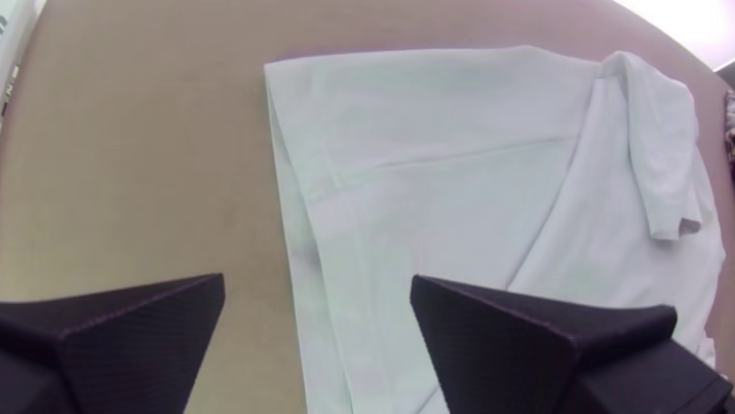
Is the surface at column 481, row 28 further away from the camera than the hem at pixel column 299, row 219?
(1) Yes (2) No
(1)
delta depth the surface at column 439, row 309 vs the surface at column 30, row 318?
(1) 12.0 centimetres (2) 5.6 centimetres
(2)
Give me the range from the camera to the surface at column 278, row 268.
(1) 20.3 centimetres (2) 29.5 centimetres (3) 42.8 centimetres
(1)
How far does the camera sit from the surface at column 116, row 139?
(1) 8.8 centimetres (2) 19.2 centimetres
(2)
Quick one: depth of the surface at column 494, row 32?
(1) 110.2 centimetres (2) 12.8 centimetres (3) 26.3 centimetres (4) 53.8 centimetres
(3)
